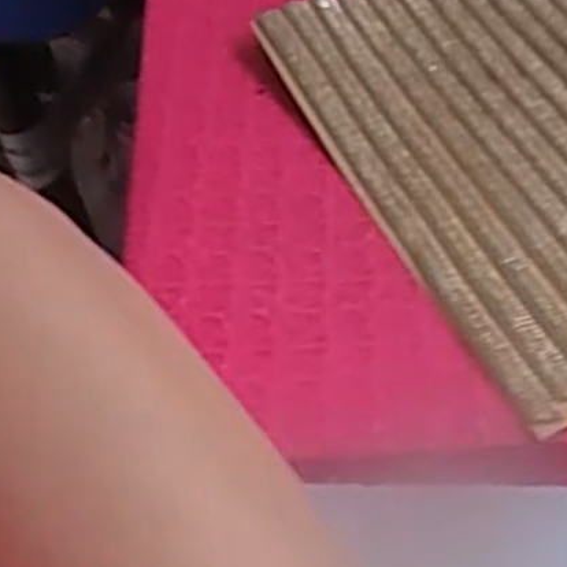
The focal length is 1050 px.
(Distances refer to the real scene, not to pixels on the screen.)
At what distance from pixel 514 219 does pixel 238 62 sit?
140 mm

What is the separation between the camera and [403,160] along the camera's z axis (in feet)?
1.30

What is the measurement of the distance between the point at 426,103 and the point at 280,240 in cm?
8.4

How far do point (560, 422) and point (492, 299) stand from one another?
5.1cm

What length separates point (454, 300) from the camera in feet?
1.19

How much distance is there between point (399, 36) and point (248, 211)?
0.10 meters

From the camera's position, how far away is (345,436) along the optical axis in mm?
335

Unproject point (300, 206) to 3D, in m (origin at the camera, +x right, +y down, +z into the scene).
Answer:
(0.006, -0.029, 0.393)

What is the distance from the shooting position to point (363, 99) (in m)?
0.41

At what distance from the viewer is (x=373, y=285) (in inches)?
14.54

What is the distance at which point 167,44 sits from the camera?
45.4 cm

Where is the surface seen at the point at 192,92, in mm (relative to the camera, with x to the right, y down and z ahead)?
(-38, -79, 435)

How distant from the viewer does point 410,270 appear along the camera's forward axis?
1.213ft

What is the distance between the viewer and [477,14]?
17.25 inches

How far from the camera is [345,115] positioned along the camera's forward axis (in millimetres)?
410

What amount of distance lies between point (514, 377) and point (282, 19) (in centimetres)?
18.4

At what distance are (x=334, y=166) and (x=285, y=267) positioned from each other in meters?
0.05

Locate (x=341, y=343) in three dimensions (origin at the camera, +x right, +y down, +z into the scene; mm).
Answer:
(20, 20, 358)
